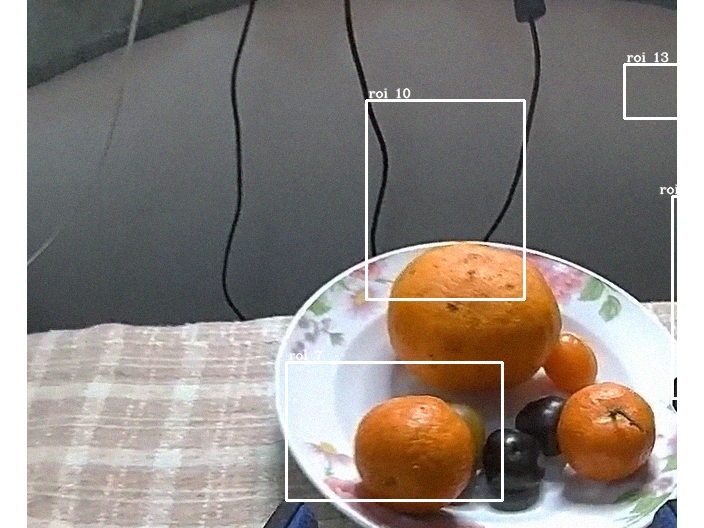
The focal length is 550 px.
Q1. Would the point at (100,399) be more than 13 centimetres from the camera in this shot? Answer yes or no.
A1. Yes.

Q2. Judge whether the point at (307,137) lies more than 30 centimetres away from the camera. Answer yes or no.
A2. Yes.

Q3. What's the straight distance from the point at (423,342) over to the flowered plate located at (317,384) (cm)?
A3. 4.7 centimetres.

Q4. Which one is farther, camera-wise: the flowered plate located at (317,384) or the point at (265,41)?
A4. The point at (265,41).

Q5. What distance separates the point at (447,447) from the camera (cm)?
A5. 15.4 centimetres.

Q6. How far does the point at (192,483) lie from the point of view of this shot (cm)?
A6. 20.8 centimetres.

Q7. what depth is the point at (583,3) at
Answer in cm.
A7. 31.6 centimetres.

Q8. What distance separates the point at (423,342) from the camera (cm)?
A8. 20.6 centimetres.

